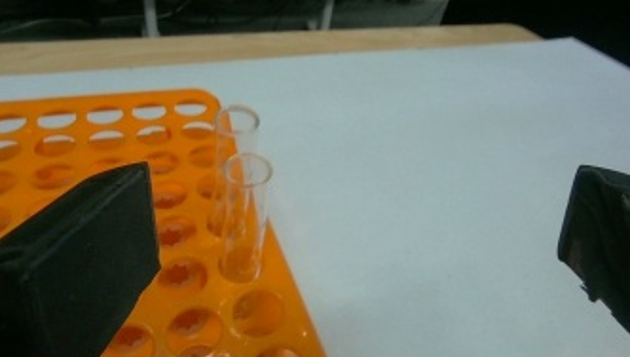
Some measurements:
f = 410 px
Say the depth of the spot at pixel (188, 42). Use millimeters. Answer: Maybe 429 millimeters.
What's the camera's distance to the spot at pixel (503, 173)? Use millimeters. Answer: Roughly 319 millimeters.
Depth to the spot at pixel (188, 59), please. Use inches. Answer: Roughly 15.8 inches.
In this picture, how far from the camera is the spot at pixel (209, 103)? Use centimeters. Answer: About 24.3 centimeters.
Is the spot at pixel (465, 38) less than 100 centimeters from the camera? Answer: Yes.
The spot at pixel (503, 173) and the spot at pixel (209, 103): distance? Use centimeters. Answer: I get 22.7 centimeters.
